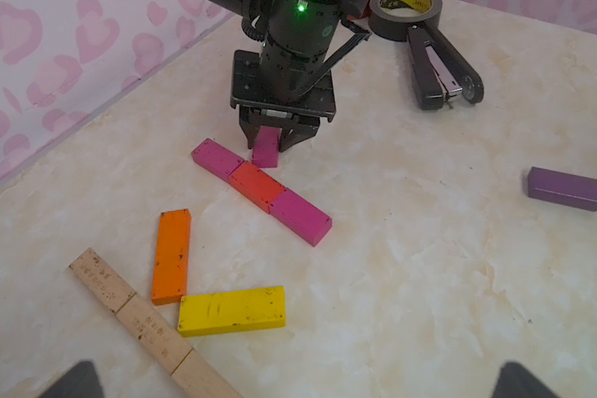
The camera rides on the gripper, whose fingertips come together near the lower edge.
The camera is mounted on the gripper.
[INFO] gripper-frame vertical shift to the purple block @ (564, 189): Down 11.7 centimeters
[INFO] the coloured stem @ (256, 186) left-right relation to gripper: Left
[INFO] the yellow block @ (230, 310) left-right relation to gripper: Left
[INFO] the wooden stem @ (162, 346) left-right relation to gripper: Left
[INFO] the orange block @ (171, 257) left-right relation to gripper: Left
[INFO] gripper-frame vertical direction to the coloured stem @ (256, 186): Down
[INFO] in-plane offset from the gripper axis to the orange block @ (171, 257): Left 11.8 centimeters; down 16.7 centimeters
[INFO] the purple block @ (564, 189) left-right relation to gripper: Right
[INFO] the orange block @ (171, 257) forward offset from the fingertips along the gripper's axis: 23.8 centimeters
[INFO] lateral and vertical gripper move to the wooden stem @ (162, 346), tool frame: Left 10.9 centimeters; down 19.3 centimeters
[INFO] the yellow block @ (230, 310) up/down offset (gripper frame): Down 17.9 centimeters
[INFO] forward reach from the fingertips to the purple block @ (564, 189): 27.0 centimeters
